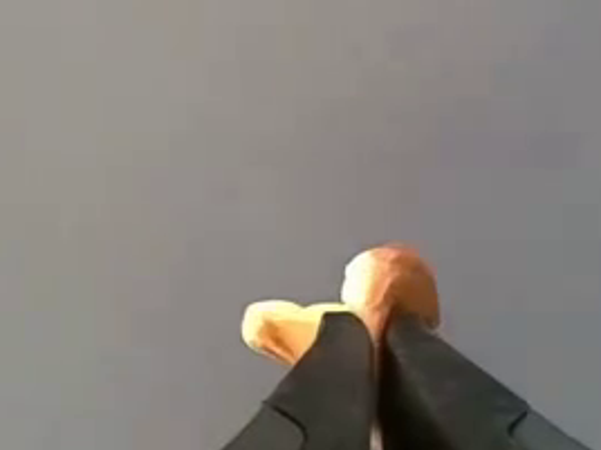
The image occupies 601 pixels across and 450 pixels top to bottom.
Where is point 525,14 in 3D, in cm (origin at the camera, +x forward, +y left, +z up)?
(15.0, -4.6, 4.3)

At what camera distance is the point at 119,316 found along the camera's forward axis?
175mm

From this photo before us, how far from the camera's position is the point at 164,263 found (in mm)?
170

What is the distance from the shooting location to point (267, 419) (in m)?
0.071

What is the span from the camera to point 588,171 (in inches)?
6.15

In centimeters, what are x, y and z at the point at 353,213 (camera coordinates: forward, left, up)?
(16.3, -1.2, 0.3)

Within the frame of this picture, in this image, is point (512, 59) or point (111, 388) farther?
point (111, 388)

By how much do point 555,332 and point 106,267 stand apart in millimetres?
105

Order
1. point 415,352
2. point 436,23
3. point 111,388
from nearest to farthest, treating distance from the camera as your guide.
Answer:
point 415,352
point 436,23
point 111,388

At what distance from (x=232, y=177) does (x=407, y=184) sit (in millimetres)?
39

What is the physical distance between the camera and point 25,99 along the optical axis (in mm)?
164

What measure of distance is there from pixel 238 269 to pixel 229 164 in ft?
0.081

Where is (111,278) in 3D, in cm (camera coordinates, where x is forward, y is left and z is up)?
(17.2, 4.5, -1.3)

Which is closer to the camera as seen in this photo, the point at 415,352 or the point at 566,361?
the point at 415,352

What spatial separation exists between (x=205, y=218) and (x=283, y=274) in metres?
0.022

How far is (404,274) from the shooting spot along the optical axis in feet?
0.379

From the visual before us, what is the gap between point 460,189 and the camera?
159mm

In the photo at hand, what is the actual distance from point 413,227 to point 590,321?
45 mm

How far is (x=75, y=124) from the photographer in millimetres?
165

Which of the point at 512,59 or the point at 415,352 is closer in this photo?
the point at 415,352

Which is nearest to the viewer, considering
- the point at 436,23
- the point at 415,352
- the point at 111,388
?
the point at 415,352

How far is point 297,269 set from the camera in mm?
167

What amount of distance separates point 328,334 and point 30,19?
0.110 meters
